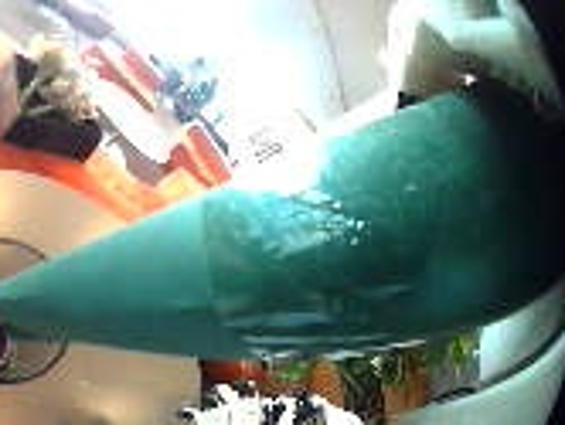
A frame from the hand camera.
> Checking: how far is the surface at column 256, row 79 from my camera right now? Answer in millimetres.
Approx. 4596 mm
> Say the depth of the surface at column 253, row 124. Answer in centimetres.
Approx. 500.6 cm
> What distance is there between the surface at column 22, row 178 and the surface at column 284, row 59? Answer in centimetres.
Approx. 487.3 cm
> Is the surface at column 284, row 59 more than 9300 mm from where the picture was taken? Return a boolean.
False
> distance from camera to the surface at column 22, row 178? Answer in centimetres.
Approx. 35.2 cm
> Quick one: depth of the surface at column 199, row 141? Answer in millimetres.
Approx. 3520 mm
